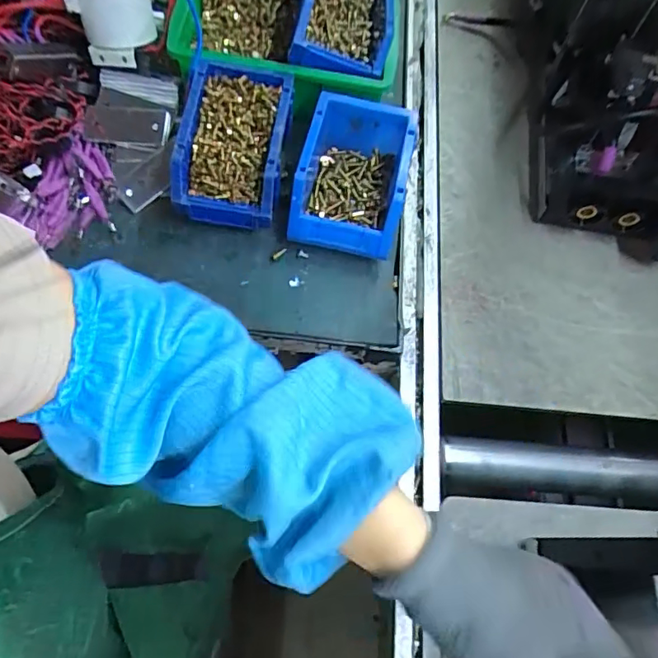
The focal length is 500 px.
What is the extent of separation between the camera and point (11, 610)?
199 millimetres

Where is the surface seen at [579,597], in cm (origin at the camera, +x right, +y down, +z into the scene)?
(12.5, 13.4, 25.2)

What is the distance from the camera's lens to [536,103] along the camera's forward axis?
67.1 centimetres

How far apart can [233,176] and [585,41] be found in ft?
1.511

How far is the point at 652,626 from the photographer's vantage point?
0.444m

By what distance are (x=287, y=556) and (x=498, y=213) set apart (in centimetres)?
49.3

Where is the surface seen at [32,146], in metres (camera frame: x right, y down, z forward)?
(-0.291, -0.179, 0.494)

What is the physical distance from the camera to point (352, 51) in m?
0.580

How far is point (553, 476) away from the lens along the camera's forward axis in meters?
0.509

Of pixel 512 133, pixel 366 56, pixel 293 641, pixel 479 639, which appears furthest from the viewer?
pixel 293 641

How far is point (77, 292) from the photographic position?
0.252m

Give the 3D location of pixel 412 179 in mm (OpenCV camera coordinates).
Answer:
(102, -183, 615)

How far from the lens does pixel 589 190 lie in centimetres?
53.1

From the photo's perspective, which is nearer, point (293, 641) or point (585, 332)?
point (585, 332)

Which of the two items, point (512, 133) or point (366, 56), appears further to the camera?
point (512, 133)

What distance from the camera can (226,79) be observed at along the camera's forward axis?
1.731 ft

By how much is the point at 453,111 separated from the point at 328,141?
20.8cm

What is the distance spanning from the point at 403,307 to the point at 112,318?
0.349 m

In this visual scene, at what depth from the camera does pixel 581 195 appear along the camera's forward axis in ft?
1.758

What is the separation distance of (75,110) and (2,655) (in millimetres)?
501

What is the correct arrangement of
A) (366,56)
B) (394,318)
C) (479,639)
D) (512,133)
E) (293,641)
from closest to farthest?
(479,639), (394,318), (366,56), (512,133), (293,641)

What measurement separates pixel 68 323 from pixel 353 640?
99.3cm
